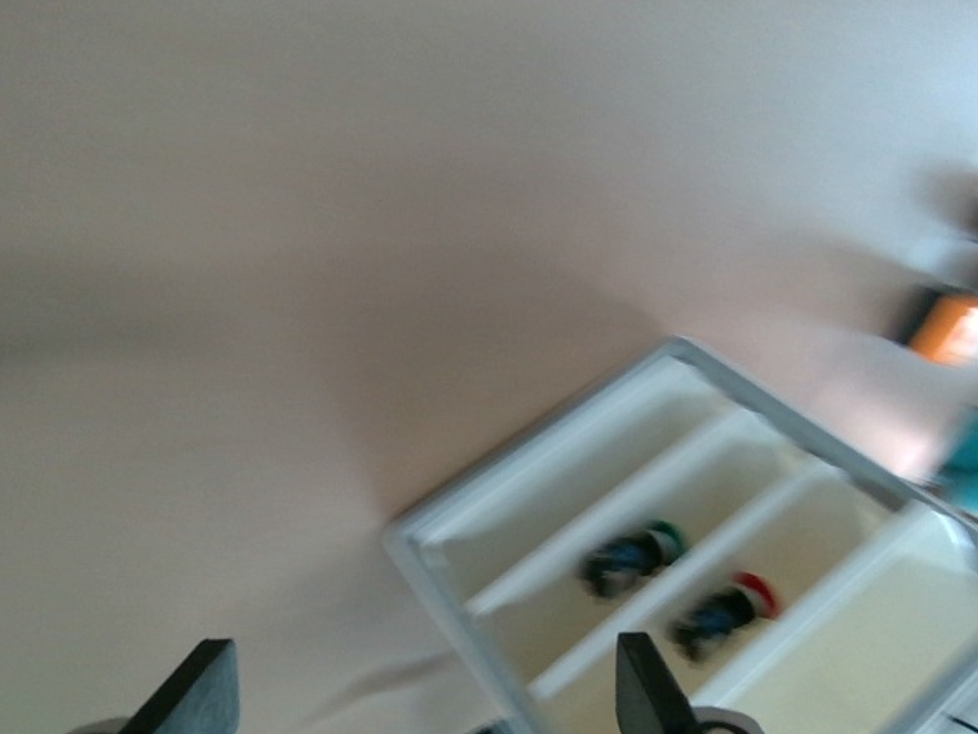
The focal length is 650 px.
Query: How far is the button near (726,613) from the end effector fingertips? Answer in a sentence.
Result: The distance separating the button near (726,613) from the fingertips is 0.379 m.
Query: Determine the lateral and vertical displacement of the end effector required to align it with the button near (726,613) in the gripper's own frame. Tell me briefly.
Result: Go 0.198 m to the right and 0.117 m down.
